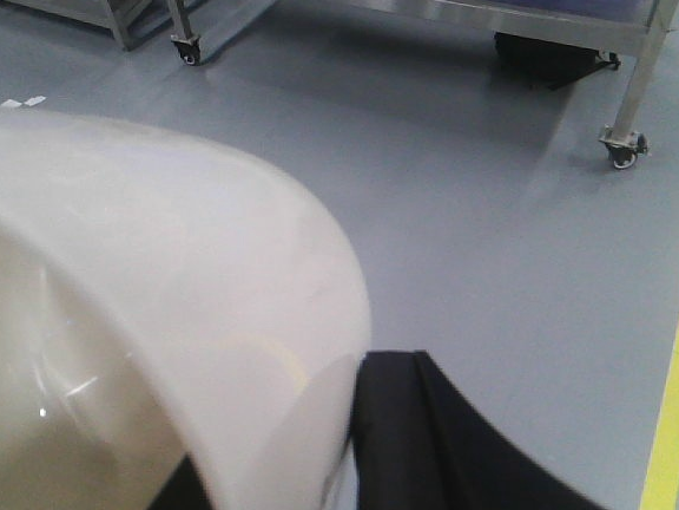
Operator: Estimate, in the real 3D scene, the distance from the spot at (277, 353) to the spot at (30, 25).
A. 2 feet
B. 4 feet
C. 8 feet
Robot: C
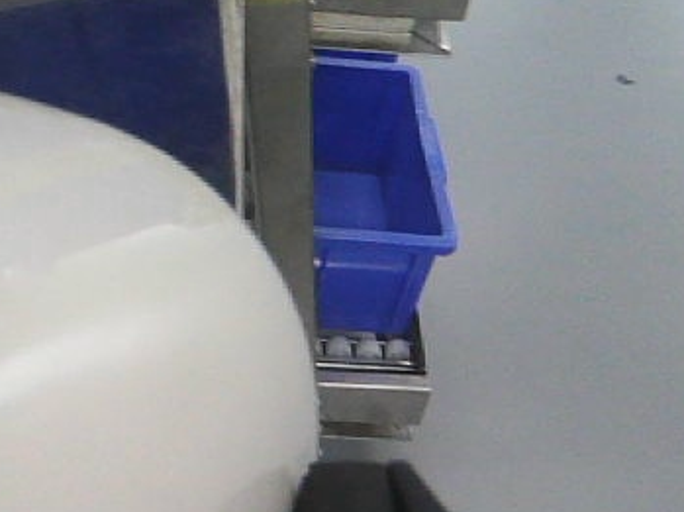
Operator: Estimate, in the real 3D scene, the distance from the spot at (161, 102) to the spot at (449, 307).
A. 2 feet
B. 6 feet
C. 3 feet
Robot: C
